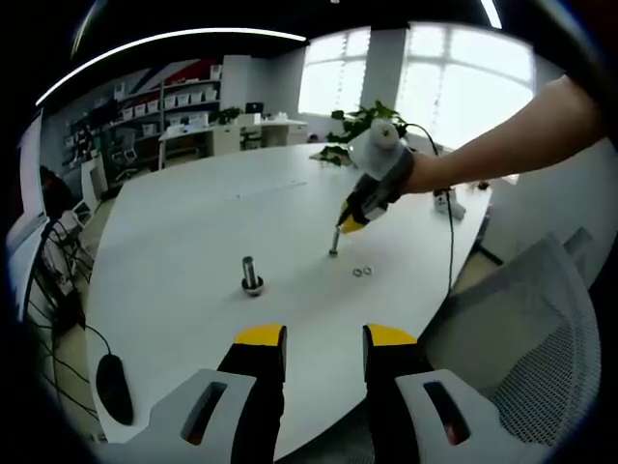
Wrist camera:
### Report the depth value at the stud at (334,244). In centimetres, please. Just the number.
40.1

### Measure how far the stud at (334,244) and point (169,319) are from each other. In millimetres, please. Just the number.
333

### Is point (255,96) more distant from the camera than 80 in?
yep

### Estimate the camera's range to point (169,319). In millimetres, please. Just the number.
237

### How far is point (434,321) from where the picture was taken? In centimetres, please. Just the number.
30.1

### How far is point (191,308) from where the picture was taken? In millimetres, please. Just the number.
265

